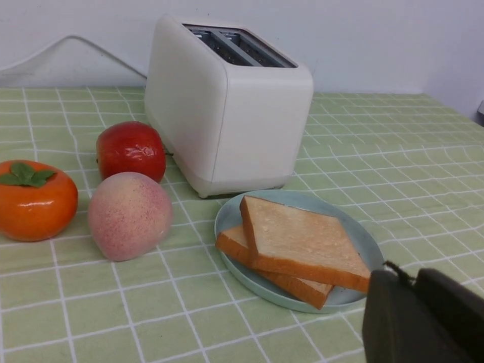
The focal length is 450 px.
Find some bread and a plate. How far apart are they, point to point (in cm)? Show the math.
Bread: pixel (299, 245), depth: about 43.4 cm
Plate: pixel (344, 296), depth: about 45.3 cm
Offset in the image plane: about 7.1 cm
Depth offset = 45.3 - 43.4 = 1.9 cm
Total distance = sqrt(offset in the image plane^2 + depth offset^2) = sqrt(7.1^2 + 1.9^2) = 7.3 cm
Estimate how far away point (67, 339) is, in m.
0.356
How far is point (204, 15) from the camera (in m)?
0.803
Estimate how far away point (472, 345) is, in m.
0.086
